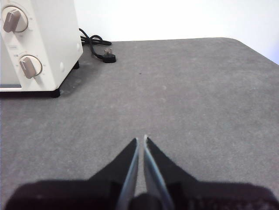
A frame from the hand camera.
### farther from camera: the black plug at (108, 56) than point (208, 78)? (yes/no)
Yes

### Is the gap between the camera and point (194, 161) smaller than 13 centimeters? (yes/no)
No

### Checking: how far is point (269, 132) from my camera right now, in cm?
Around 32 centimeters.

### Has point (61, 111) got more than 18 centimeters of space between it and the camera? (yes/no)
Yes

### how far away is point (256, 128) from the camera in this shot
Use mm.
Roughly 325 millimeters.

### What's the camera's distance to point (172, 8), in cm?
The camera is 68 centimeters from point (172, 8).

